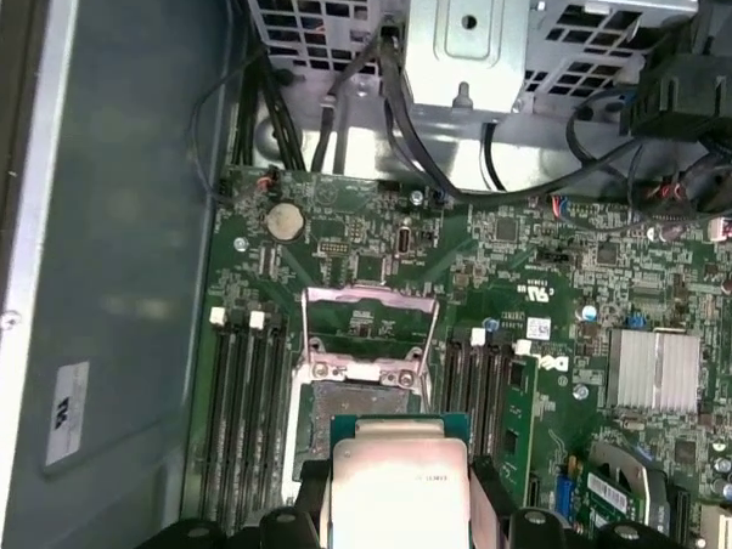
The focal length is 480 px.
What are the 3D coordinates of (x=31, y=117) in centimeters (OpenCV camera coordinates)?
(-8.2, -3.9, 11.9)

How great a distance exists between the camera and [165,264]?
0.218 metres

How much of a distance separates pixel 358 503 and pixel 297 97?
234mm

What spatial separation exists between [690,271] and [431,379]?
0.524 ft

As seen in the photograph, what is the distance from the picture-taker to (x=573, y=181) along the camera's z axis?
0.846ft

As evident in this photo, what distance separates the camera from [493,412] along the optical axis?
25.6 cm

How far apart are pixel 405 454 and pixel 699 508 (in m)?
0.216

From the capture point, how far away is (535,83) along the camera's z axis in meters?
0.271

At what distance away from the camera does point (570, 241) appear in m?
0.270

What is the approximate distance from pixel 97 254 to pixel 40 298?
3.0 cm

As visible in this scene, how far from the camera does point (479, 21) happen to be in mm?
193

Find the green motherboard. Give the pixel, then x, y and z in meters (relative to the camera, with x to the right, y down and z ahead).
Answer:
(521, 266), at (0.087, -0.004, 0.268)

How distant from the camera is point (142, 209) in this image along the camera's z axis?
19.2 cm

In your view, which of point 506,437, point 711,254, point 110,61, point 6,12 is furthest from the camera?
point 711,254

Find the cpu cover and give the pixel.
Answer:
(369, 298)

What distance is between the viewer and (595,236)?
0.885 feet

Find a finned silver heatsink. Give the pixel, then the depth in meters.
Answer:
(654, 369), 0.253 meters

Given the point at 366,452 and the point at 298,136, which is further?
the point at 298,136

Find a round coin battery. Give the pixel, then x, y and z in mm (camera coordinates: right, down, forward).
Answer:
(285, 219), at (-44, -30, 264)

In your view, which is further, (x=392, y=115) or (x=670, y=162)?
(x=670, y=162)

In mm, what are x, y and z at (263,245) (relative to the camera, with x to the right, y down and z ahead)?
(-57, -16, 268)
